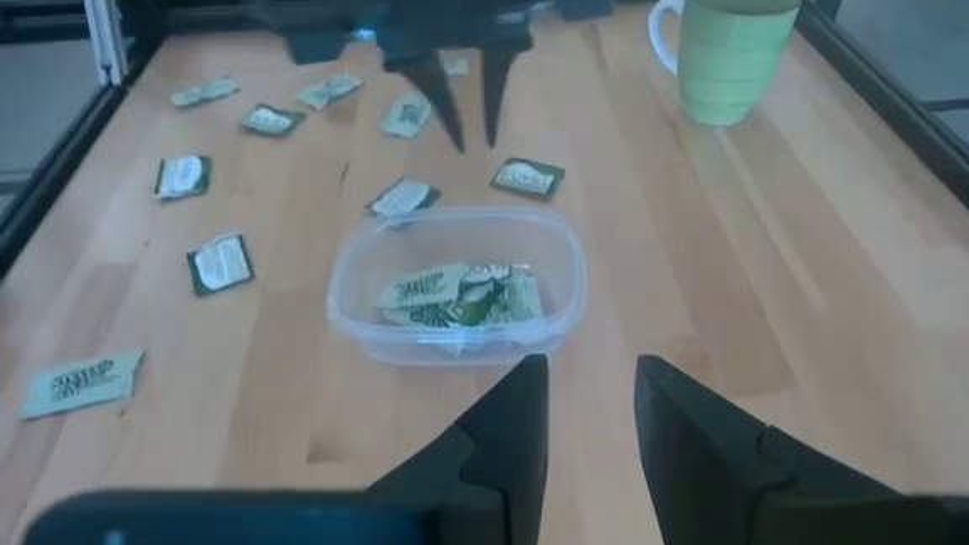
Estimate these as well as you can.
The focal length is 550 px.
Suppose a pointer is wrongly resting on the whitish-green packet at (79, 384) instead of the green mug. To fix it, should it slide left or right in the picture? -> right
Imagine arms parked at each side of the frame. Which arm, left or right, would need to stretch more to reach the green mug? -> left
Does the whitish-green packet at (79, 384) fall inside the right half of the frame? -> no
